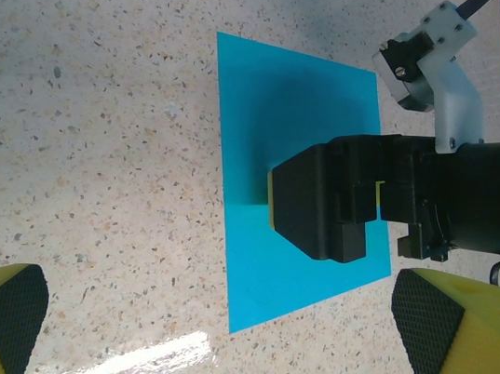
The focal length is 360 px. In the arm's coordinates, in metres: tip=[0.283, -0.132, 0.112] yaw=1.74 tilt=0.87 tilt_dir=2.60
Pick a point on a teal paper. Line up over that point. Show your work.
Teal paper: pixel (287, 101)
Spot straight below the gripper: (89, 244)
Error right in the picture ≈ 0.139 m
Error up in the picture ≈ 0.094 m
Picture right, in the arm's axes = (cos(yaw), sin(yaw)) = (cos(1.74), sin(1.74)) = (-0.168, 0.986)
Picture up, in the arm's axes = (-sin(yaw), cos(yaw)) = (-0.986, -0.168)
Move = error right × picture right + error up × picture up = 0.139 × (-0.168, 0.986) + 0.094 × (-0.986, -0.168) = (-0.116, 0.121) m
New position = tip + move = (0.283, -0.132) + (-0.116, 0.121) = (0.167, -0.011) m
Length of the move = √((-0.116)² + 0.121²) = 0.168 m
Already lined up (within 0.02 m)? 0.168 ≥ 0.02, so no
